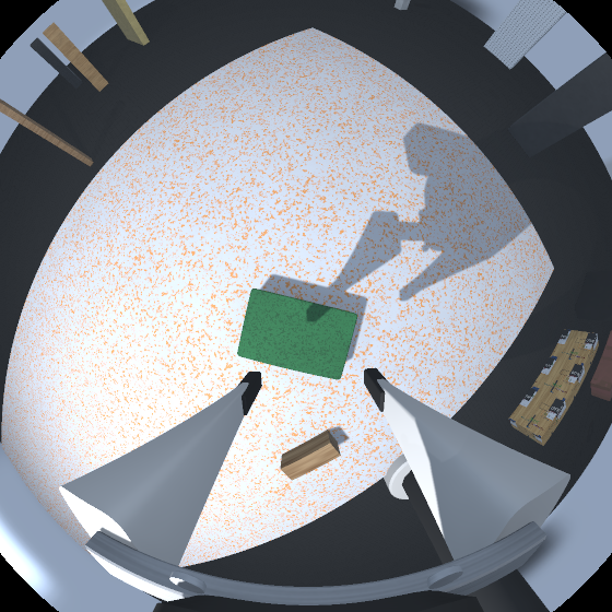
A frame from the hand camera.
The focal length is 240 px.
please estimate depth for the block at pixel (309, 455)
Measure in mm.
Estimated at 235mm.

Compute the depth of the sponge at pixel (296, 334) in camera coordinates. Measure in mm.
That's 221mm.

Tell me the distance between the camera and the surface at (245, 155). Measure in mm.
It's roughly 252mm from the lens.

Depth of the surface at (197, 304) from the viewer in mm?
Somewhere near 257mm.

